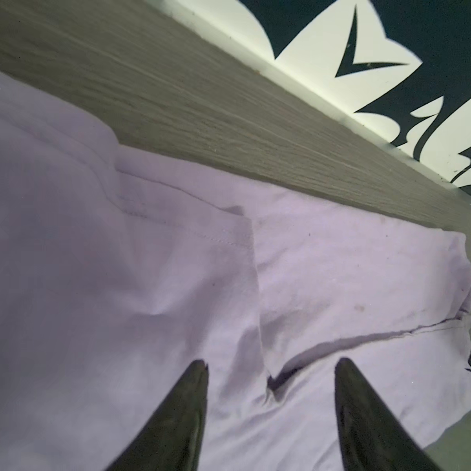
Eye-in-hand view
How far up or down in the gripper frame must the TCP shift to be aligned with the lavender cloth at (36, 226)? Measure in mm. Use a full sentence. On the wrist cam picture, the lavender cloth at (36, 226) is away from where the fingers aim, vertically, by 36mm up.
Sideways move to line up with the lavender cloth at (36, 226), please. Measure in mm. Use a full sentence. Laterally, the lavender cloth at (36, 226) lies away from the gripper tips by 100mm to the left.
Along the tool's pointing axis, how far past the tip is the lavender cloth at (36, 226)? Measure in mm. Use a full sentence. For the fingertips to be even with the lavender cloth at (36, 226), the arm must advance 42mm.
